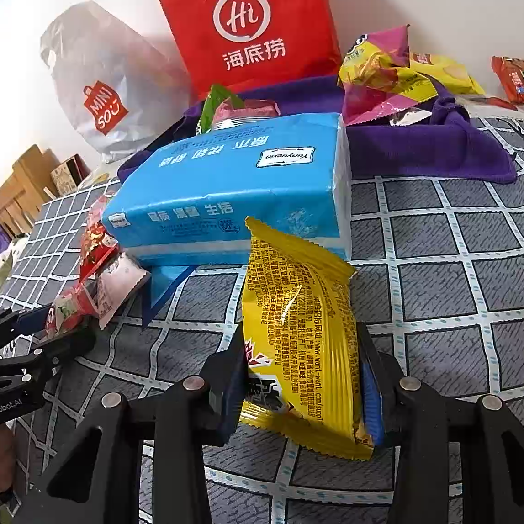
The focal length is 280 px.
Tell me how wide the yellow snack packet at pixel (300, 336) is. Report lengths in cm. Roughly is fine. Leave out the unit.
4
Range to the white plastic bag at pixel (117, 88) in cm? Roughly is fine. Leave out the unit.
31
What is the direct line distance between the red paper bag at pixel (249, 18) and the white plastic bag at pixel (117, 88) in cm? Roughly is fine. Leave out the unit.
23
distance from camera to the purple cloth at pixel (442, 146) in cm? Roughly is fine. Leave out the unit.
17
